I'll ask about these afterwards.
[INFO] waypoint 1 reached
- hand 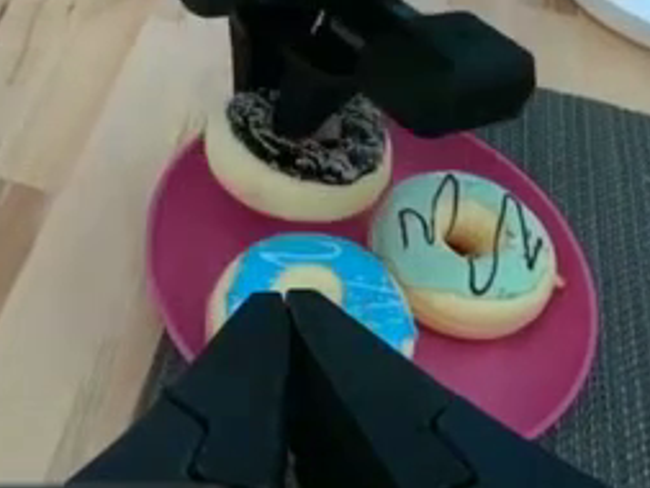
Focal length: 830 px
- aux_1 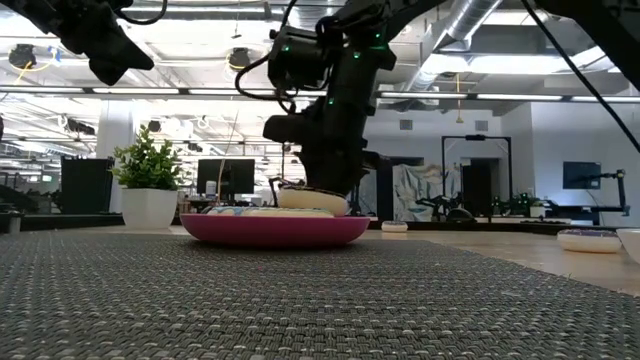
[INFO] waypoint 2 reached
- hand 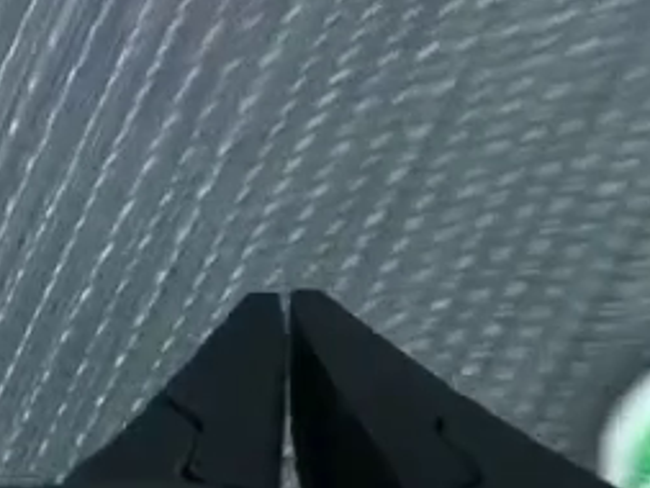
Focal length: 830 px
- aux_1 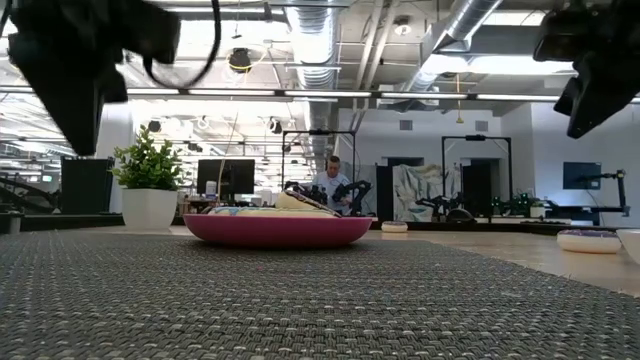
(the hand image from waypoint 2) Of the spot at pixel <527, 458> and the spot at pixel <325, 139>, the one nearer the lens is the spot at pixel <527, 458>.
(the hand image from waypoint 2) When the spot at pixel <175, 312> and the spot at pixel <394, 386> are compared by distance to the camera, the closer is the spot at pixel <394, 386>.
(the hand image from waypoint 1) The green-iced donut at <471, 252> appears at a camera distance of 378 mm.
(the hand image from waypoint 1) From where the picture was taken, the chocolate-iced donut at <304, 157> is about 348 mm away.
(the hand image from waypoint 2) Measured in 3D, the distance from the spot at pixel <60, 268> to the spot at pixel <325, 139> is 64 mm.
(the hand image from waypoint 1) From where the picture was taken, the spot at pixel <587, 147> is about 483 mm away.
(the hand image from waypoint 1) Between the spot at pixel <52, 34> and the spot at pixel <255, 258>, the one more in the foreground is the spot at pixel <255, 258>.
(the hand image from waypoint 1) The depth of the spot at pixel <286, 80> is 334 mm.
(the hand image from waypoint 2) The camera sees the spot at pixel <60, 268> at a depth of 177 mm.
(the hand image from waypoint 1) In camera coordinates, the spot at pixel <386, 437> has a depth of 69 mm.
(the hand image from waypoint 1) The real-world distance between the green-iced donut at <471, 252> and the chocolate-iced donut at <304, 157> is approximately 88 mm.
